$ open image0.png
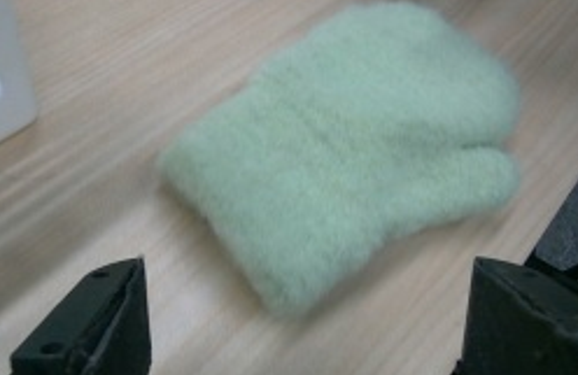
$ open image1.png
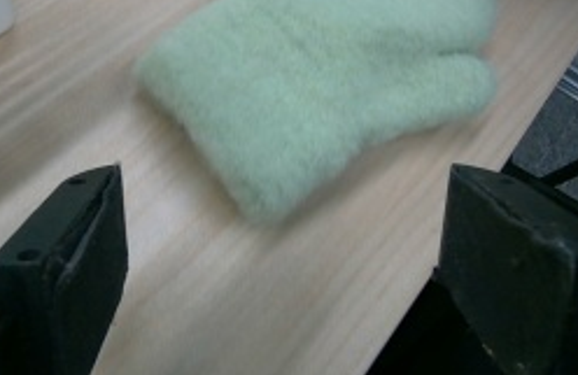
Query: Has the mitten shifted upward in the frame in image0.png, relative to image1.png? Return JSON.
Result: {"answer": "no"}
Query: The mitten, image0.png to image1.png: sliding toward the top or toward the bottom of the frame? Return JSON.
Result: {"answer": "toward the top"}
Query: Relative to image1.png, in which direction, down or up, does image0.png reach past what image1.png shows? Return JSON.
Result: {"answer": "up"}
